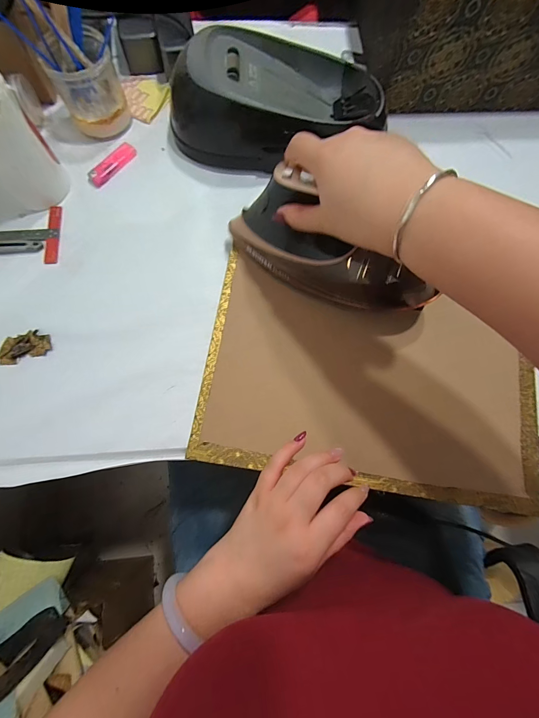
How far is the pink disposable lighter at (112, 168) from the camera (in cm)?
44.5
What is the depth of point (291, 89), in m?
0.385
